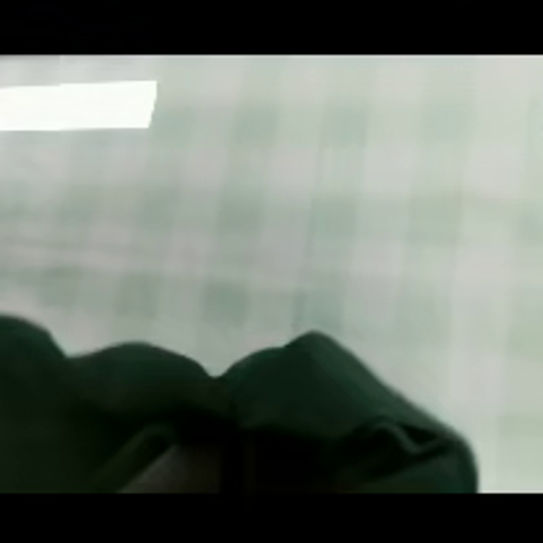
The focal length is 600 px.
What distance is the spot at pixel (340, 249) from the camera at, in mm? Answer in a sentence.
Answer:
Along the camera's viewing axis, the spot at pixel (340, 249) is 479 mm out.
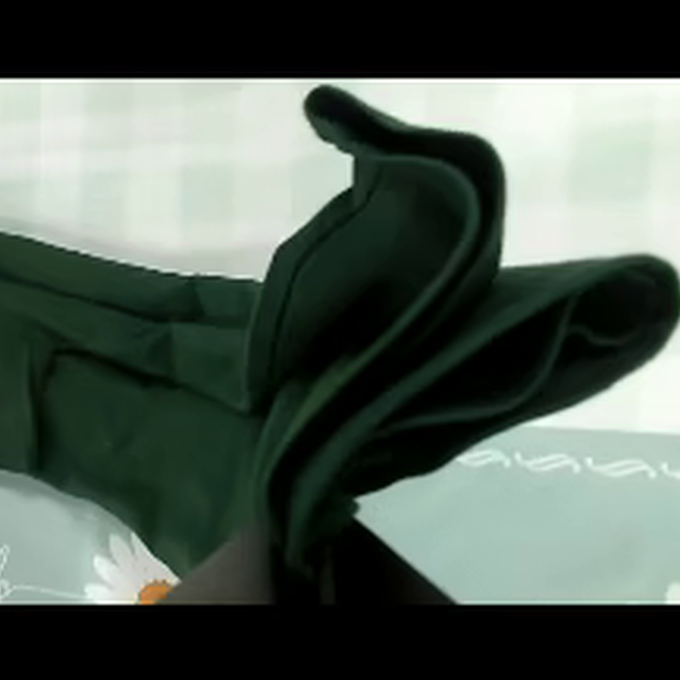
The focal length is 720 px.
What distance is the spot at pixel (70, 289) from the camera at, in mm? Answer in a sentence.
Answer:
Along the camera's viewing axis, the spot at pixel (70, 289) is 463 mm out.
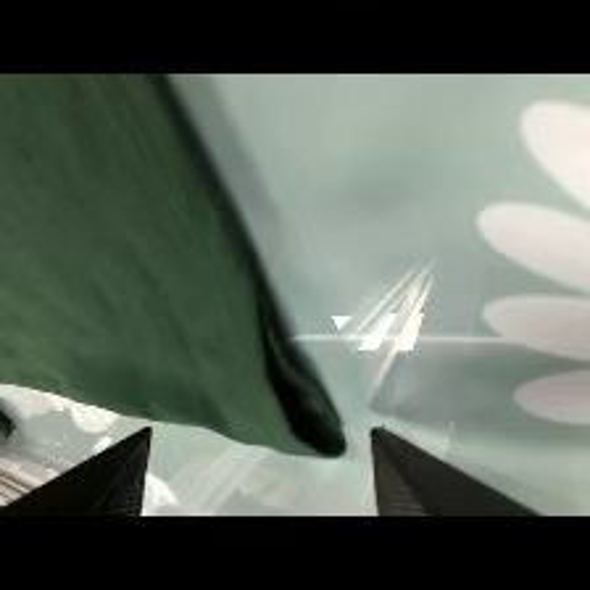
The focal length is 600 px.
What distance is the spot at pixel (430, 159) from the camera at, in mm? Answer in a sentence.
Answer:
Along the camera's viewing axis, the spot at pixel (430, 159) is 126 mm out.
